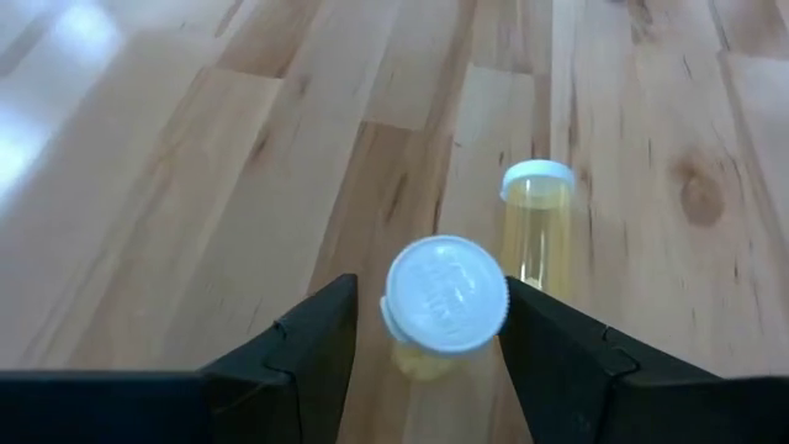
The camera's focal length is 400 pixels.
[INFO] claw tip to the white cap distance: 1 in.
